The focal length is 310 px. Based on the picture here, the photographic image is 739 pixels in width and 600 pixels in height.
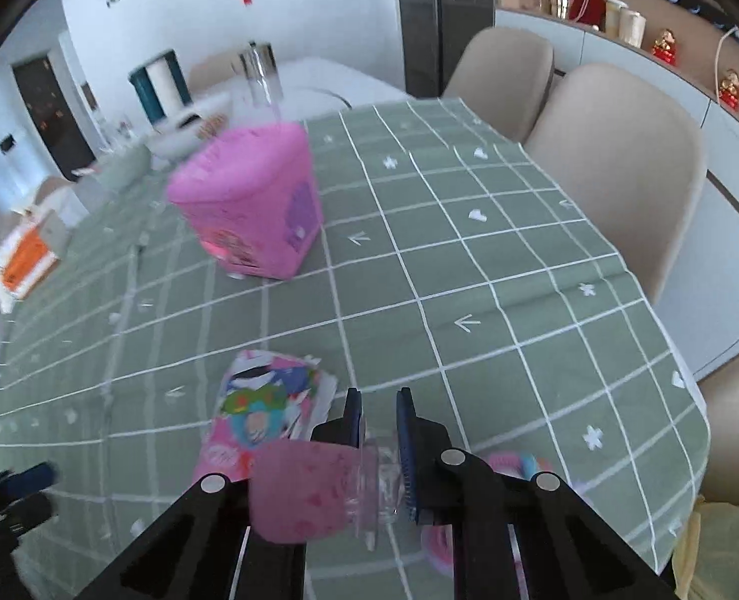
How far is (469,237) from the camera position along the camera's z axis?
224mm

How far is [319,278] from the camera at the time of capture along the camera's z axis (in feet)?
0.710

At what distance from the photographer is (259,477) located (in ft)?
0.199

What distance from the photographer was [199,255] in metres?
0.250

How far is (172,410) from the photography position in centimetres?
16.9

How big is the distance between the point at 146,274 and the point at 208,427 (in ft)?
0.596

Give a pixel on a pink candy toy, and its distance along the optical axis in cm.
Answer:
(306, 493), 6.1 cm

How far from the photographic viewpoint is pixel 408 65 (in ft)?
4.893

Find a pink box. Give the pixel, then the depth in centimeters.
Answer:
(253, 205), 15.6 centimeters

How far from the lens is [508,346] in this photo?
172 mm

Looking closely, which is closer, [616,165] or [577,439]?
[577,439]

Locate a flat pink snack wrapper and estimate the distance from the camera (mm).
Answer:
(261, 411), 156 mm

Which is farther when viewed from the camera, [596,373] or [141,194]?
[141,194]

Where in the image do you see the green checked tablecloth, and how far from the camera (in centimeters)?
(426, 265), 21.2 centimeters

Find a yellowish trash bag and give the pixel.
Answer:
(722, 561)

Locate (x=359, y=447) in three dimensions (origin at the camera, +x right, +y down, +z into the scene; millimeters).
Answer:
(-3, 44, 86)

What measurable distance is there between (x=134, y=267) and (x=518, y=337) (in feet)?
1.172

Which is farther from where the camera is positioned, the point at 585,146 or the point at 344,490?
the point at 585,146

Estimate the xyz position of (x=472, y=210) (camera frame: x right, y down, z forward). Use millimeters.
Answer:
(85, -75, 242)

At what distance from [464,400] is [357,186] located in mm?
208

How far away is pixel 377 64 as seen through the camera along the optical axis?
4.987ft

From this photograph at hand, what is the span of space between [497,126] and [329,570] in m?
0.993
